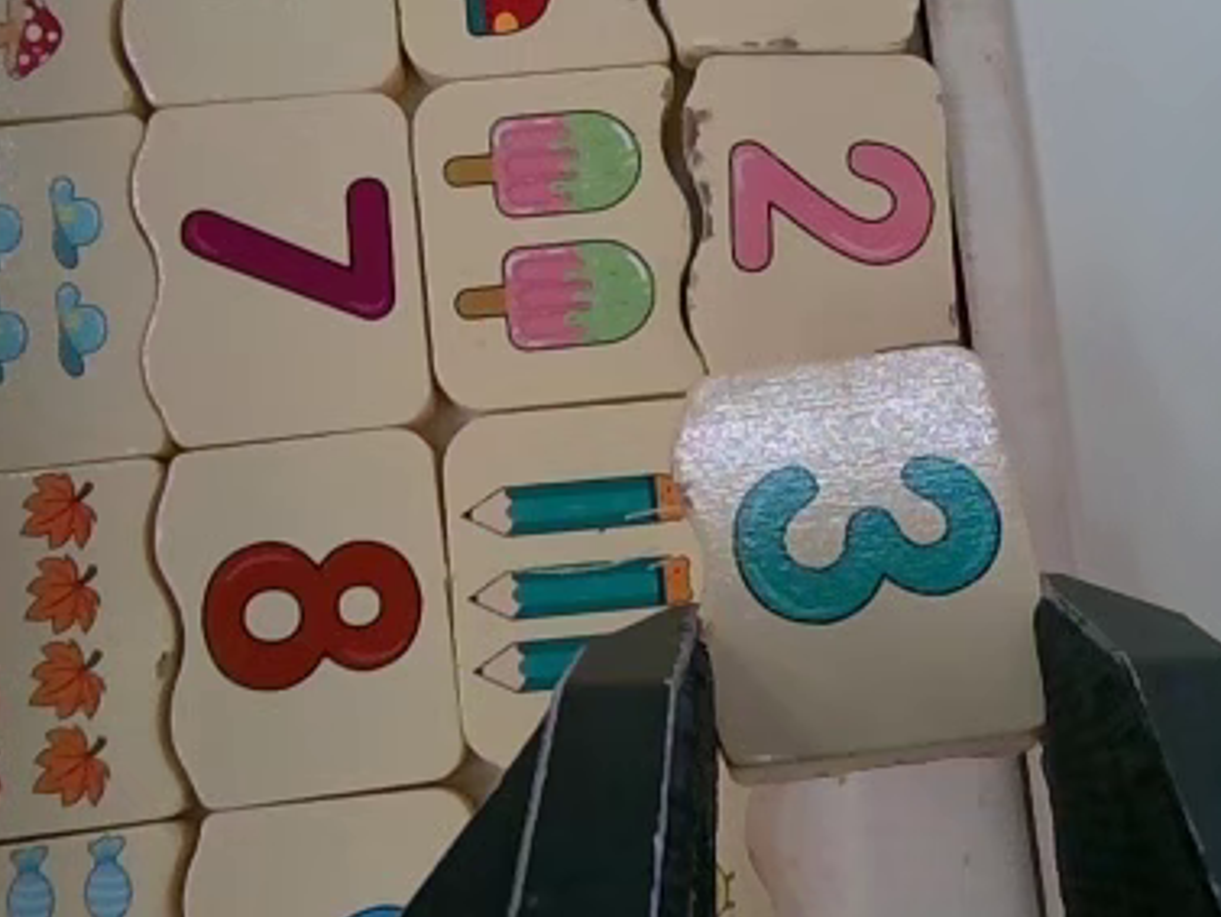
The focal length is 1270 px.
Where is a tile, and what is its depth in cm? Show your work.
Pixel: (286, 332)
Endpoints: (265, 101), (293, 437)
Apparent span = sqrt((293 - 265)^2 + (437 - 101)^2) = 337 px
Real span ≈ 3.5 cm
Distance from the camera = focal length * real span / apparent span = 1270 * 3.5 / 337 = 13.2 cm
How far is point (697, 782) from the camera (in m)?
0.078
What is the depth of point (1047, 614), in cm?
9.3
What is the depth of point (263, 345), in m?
0.127
